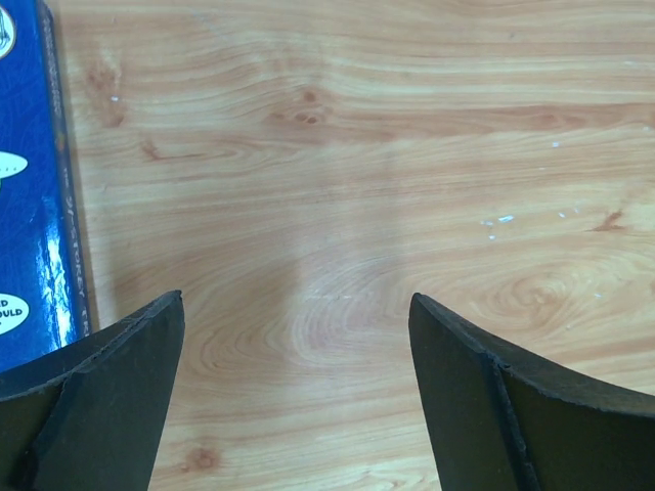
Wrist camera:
In terms of distance to the camera, between pixel x=592, y=398 and pixel x=187, y=346 the larger belongs to pixel x=187, y=346.
Pixel x=45, y=372 sits eight centimetres from the camera.
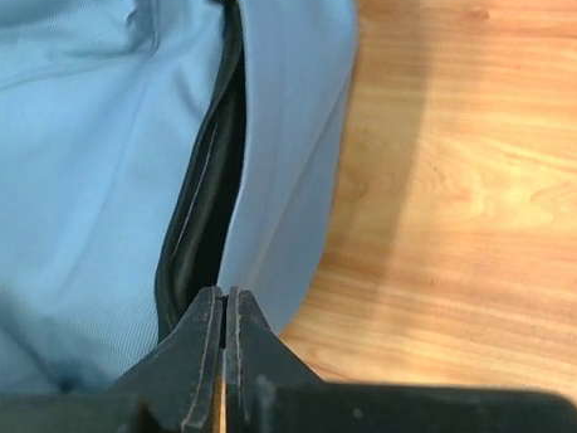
In terms of distance to the camera, between pixel x=145, y=84 and pixel x=487, y=262 the larger belongs to pixel x=487, y=262.
Pixel x=113, y=337 sits twenty-one centimetres from the camera.
